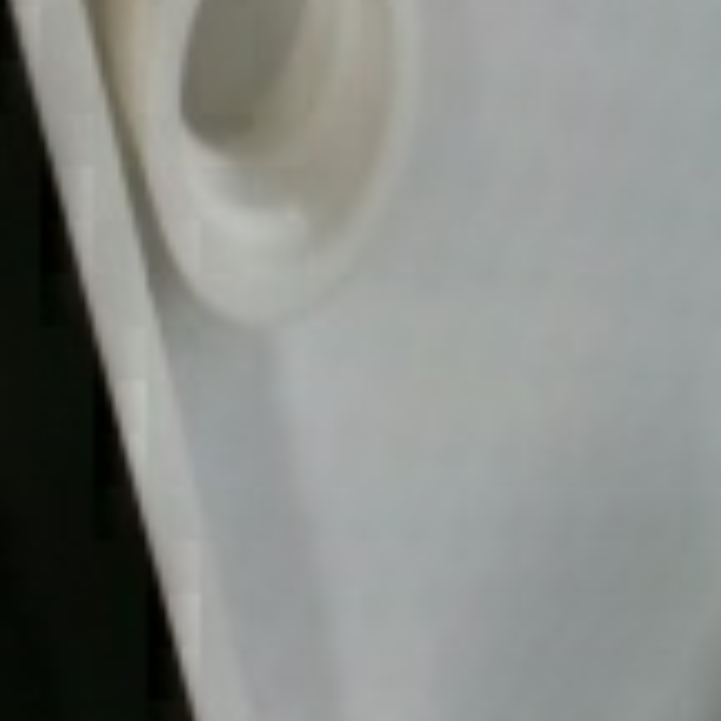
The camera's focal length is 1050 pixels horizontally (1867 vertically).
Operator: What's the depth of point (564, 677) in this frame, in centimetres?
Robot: 20.3
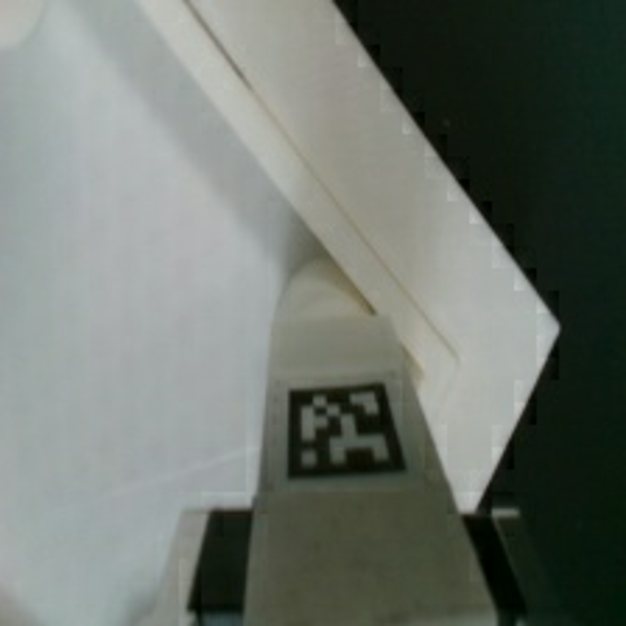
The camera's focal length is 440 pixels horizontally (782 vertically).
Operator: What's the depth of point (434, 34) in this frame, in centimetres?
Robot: 13.5
